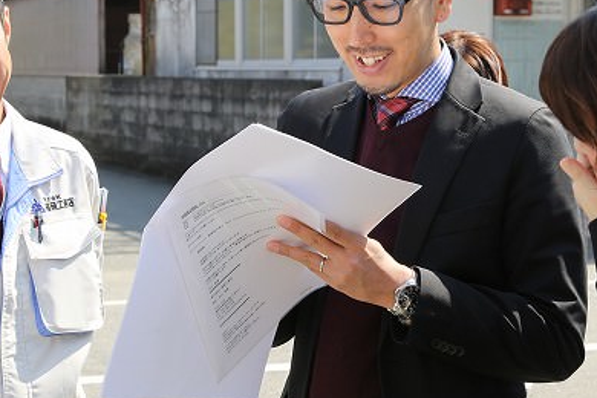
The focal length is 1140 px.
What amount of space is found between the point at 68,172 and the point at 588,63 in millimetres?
1457

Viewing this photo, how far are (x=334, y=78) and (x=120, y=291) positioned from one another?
5.75m

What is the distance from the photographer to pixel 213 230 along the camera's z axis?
2341 mm

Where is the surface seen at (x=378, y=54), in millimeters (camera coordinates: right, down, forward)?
(181, -327, 2568)

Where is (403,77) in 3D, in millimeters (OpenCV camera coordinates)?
(240, -278, 2602)

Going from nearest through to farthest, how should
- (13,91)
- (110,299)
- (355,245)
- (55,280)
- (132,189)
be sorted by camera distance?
(355,245), (55,280), (110,299), (132,189), (13,91)

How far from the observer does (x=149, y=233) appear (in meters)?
2.35

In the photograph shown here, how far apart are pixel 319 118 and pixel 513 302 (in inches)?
28.0

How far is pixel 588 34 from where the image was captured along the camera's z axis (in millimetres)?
2136

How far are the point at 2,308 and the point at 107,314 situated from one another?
20.4 feet

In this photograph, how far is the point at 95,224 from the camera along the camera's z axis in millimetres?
3062

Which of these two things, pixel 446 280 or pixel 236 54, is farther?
pixel 236 54

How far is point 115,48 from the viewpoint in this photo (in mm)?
22601

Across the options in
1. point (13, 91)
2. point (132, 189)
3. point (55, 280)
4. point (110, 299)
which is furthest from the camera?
point (13, 91)

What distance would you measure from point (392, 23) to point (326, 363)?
763mm

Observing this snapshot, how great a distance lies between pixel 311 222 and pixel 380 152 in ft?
1.50

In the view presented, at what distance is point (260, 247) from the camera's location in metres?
2.40

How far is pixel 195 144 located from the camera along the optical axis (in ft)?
56.3

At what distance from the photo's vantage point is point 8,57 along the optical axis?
306cm

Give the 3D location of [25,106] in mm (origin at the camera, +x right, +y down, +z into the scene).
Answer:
(-6142, -2100, 26235)

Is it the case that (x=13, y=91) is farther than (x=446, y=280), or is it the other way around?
(x=13, y=91)

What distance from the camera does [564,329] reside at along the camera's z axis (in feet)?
7.92
